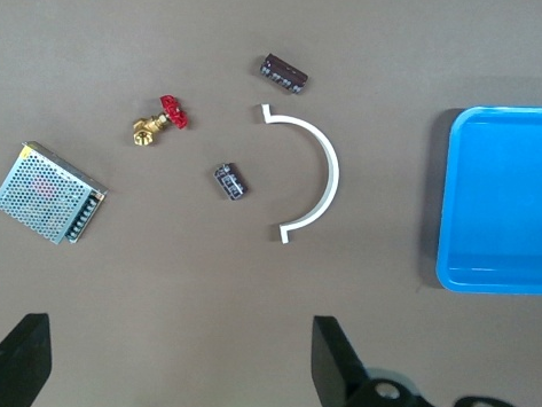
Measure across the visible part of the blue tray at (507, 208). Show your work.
Real size ≈ 26.0 cm
Opposite edges: (503, 293), (507, 108)
Size in the image = √((507 - 503)² + (293 - 108)²) = 185 px
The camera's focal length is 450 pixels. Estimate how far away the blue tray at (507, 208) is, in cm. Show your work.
Distance = focal length · real size / size in the image = 450 · 26.0 / 185 = 63.2 cm
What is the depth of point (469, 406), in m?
0.098
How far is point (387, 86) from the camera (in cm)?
61.8
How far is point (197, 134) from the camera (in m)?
0.631
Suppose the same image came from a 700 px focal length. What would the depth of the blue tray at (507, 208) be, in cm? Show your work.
Distance = focal length · real size / size in the image = 700 · 26.0 / 185 = 98.4 cm
